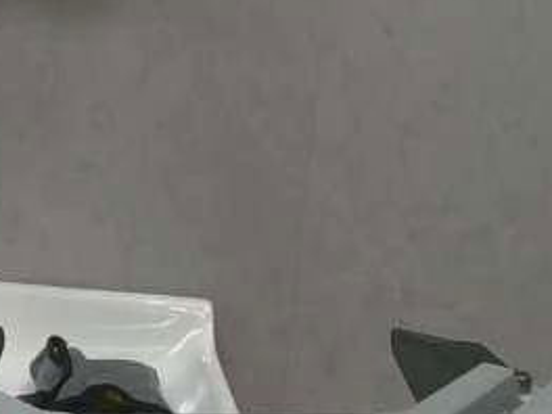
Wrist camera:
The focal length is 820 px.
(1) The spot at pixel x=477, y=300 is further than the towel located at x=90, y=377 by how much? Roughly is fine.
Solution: 27 cm.
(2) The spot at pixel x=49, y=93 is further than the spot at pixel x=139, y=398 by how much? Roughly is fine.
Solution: 16 cm.
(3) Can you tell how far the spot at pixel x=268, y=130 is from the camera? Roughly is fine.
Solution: 75 cm.
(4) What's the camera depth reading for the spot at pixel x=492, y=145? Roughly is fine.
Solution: 80 cm.
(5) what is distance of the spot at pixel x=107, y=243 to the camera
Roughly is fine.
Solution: 73 cm.
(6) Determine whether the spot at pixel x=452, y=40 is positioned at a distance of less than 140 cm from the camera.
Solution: Yes.
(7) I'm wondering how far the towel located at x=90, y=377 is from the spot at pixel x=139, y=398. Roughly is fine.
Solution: 4 cm.
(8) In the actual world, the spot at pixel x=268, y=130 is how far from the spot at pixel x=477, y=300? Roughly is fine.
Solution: 26 cm.
